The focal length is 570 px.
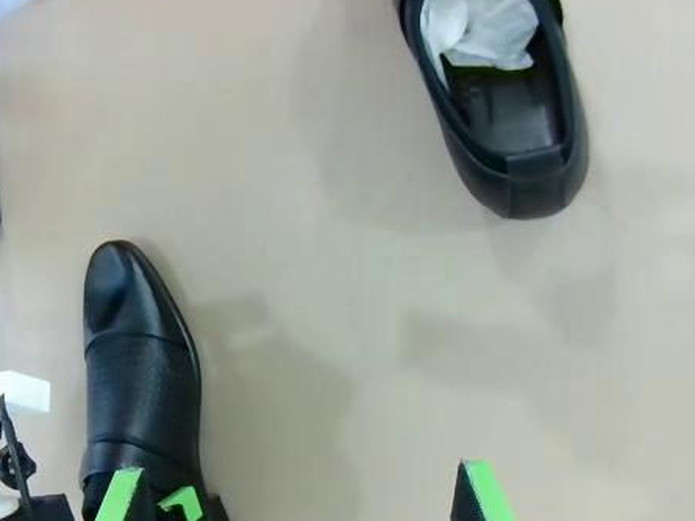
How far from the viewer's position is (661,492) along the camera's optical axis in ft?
0.986

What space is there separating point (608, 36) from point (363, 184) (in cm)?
18.3

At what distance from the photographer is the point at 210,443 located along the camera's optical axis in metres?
0.384

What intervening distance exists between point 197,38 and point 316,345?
0.768ft

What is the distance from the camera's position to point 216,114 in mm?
377

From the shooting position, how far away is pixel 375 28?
0.346 meters

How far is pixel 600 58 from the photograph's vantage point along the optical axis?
30.9 centimetres

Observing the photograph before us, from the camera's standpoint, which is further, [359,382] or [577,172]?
[359,382]

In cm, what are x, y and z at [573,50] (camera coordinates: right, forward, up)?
(13.9, 31.3, 13.0)

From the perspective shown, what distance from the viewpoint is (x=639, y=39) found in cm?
30.2

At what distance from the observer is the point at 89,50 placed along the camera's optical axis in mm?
407

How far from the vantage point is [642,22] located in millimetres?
300

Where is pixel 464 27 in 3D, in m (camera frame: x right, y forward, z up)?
(0.060, 0.267, 0.118)

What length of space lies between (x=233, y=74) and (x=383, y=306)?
0.188m

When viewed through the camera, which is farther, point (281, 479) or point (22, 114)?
point (22, 114)

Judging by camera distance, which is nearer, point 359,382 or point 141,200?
point 359,382

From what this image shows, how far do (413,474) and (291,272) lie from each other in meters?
0.153
